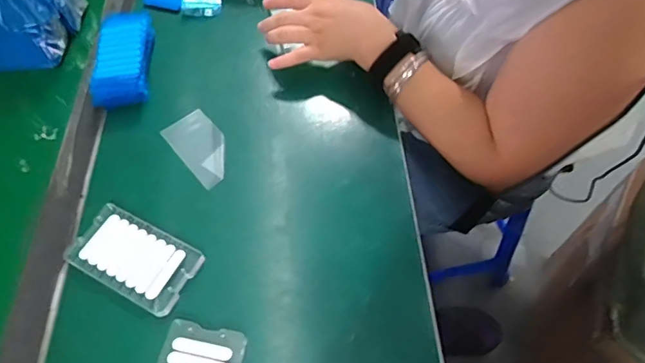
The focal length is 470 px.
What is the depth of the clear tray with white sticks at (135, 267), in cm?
45.6
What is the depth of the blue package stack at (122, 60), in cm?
58.9
